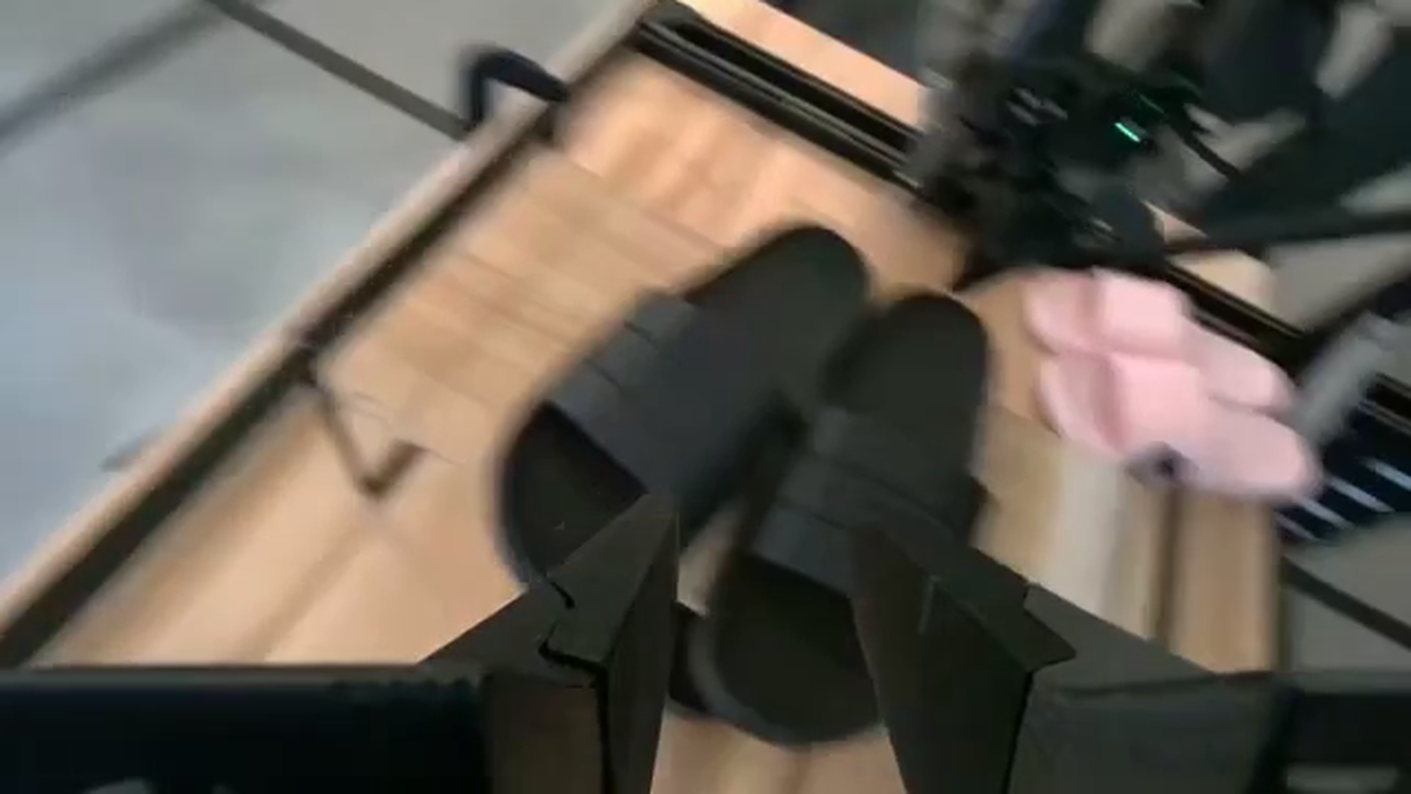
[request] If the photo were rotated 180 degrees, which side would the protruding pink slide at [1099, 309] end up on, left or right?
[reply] Left
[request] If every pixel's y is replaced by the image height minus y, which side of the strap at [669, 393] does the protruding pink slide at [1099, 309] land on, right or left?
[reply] Right
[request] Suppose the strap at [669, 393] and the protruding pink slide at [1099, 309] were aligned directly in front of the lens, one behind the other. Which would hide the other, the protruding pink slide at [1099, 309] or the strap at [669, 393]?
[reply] The strap
